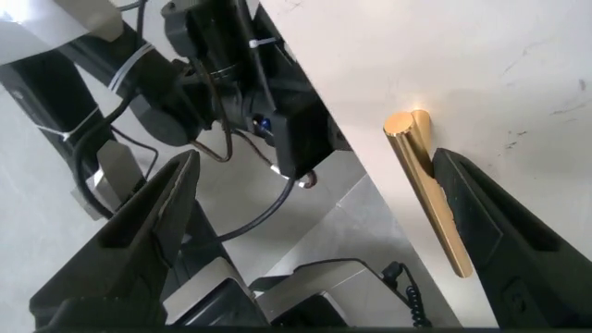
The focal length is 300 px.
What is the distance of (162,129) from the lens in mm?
323

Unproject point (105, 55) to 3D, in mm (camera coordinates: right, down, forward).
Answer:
(-189, -111, 299)

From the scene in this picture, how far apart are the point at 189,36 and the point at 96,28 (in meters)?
0.121

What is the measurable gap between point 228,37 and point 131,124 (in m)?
0.494

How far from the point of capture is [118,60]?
303 millimetres

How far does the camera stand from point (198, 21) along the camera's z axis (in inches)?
9.61

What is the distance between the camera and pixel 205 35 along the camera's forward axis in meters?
0.250

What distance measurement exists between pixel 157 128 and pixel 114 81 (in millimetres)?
61

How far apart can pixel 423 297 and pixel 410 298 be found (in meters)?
0.166

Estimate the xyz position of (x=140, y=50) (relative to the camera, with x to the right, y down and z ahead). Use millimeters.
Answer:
(-162, -120, 312)

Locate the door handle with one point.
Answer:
(430, 185)

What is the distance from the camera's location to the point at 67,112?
355mm

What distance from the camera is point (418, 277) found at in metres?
0.730

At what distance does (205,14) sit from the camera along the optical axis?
24.1cm

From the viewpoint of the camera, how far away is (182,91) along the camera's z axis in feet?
0.990
